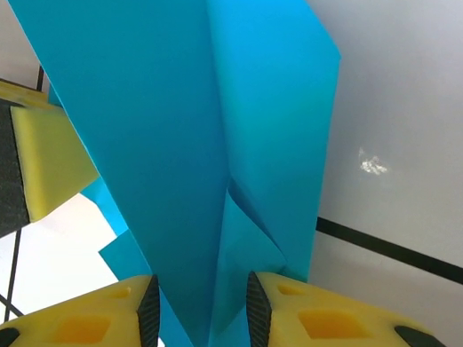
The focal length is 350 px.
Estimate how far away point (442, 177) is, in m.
0.084
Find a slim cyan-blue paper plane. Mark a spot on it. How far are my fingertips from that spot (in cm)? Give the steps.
Where the fingertips would meet: at (203, 292), depth ≈ 9.3 cm
Slim cyan-blue paper plane: at (207, 98), depth ≈ 10.1 cm
Ahead = object depth - fingertip depth = 10.1 - 9.3 = 0.8 cm
Right of the fingertips ≈ 0.1 cm
Down from the fingertips ≈ -5.3 cm
Distance = sqrt(ahead^2 + right^2 + down^2) = sqrt(0.8^2 + 0.1^2 + (-5.3)^2) = 5.4 cm
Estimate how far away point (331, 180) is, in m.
0.097
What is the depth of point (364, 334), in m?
0.062
